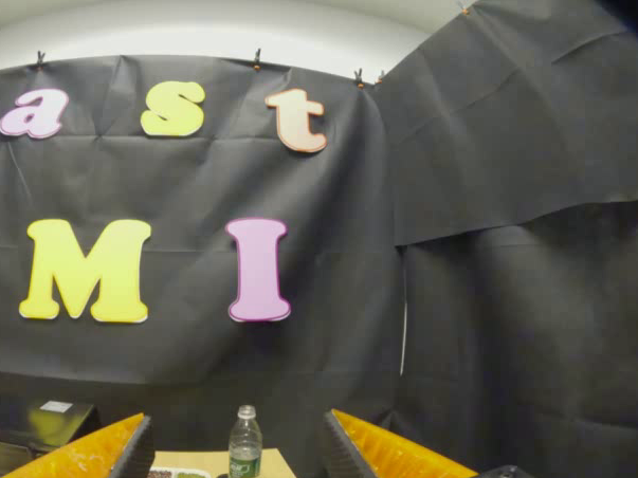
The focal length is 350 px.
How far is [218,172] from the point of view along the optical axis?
0.92 m

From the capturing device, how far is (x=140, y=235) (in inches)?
31.11

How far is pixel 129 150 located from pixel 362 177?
71.9cm

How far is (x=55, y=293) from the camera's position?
65.8 centimetres

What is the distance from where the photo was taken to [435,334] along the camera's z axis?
2.841 feet

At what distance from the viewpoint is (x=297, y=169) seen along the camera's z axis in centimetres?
101.2

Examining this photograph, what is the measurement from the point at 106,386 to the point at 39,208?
586mm

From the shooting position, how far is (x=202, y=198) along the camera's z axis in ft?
2.89

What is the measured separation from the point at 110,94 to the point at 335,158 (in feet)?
2.47

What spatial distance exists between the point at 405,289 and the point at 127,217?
833 mm

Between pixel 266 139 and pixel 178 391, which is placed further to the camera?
pixel 266 139

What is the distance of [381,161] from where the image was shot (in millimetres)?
1135

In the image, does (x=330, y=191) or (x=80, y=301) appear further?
(x=330, y=191)

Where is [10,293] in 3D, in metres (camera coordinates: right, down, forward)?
(-0.782, 0.132, 0.592)

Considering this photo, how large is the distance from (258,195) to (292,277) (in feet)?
0.92

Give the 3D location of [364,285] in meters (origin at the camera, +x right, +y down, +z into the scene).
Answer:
(0.137, 0.149, 0.991)

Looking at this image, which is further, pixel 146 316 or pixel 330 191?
pixel 330 191

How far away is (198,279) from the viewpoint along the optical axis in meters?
0.82

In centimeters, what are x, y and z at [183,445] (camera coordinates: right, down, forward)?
(-32.6, 61.5, 68.0)

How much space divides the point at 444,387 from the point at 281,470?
476mm

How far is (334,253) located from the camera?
38.83 inches
